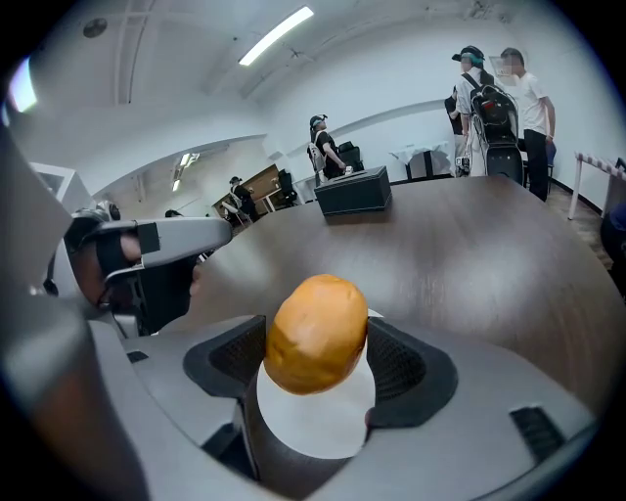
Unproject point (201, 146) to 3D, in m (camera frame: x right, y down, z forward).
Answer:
(-2.174, -1.936, 2.181)

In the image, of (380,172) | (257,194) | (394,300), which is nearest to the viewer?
(394,300)

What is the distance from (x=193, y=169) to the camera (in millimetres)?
5858

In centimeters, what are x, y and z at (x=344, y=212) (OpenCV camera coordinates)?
(10.2, -10.6, 47.2)

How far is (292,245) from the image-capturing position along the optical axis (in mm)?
435

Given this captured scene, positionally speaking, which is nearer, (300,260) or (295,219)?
(300,260)

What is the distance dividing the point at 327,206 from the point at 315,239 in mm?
152

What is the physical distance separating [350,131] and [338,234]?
3518 mm

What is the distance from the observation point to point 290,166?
3.942 m

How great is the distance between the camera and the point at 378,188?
1.204ft

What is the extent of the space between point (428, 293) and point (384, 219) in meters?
0.228

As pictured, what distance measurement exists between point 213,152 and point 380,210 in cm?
664.9

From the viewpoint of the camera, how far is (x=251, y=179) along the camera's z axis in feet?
16.357

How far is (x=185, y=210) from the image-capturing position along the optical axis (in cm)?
604.4

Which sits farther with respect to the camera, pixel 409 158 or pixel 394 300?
pixel 409 158

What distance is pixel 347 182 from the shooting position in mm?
407

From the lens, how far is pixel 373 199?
1.287 ft

